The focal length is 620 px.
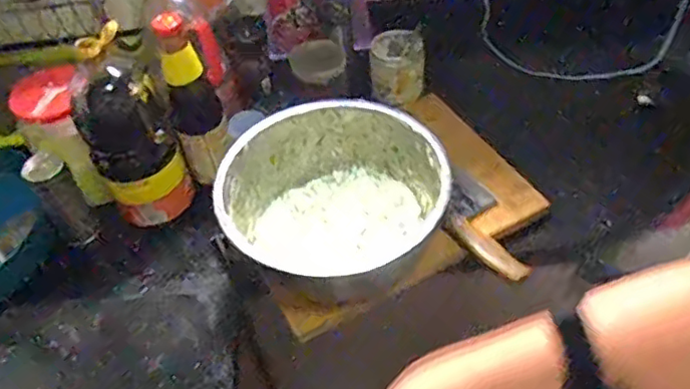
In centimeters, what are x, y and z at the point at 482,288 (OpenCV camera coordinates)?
(17.1, 11.6, 77.5)

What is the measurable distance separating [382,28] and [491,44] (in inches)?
7.12

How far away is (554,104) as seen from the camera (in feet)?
3.423

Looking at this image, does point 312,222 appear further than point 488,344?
Yes

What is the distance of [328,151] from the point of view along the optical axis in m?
0.847

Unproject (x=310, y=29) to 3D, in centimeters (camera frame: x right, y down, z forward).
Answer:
(-5.8, -27.6, 104.5)

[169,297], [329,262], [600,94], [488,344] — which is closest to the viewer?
[488,344]

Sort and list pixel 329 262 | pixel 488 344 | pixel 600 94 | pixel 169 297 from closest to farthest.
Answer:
pixel 488 344, pixel 329 262, pixel 169 297, pixel 600 94

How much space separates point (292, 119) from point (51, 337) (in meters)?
0.410

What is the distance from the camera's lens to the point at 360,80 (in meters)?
1.054

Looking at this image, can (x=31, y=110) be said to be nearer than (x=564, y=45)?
Yes

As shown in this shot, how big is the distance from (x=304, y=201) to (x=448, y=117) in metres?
0.337

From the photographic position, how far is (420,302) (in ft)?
2.570

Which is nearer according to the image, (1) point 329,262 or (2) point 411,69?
(1) point 329,262

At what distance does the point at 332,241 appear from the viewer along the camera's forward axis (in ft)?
2.555

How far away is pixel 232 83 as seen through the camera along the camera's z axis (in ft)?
3.059

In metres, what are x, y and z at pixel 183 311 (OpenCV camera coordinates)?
(-0.210, 0.151, 0.809)

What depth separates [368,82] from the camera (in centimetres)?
105.1

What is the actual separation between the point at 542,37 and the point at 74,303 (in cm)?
81.7

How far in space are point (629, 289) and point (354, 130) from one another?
51.2 centimetres

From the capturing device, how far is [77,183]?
839 mm

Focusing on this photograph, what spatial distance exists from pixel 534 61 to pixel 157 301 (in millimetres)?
697

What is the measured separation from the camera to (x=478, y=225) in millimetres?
797
